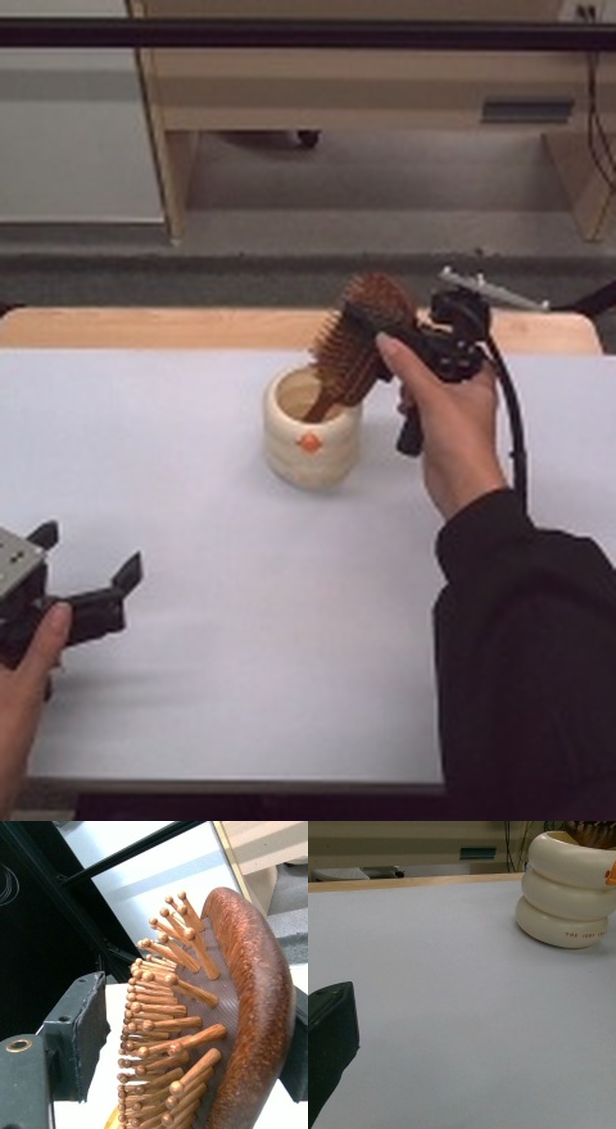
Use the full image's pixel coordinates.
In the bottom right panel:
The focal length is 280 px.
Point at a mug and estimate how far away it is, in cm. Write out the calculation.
Location: (570, 892)
Endpoints: (563, 947), (584, 846)
Span in pixels = √((584 − 563)² + (947 − 846)²) = 103 px
Actual span ≈ 9.6 cm
Depth = focal length × actual span / span in pixels = 280 × 9.6 / 103 = 26.1 cm
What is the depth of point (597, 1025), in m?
0.21
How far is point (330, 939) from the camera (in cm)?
27.1
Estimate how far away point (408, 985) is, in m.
0.23
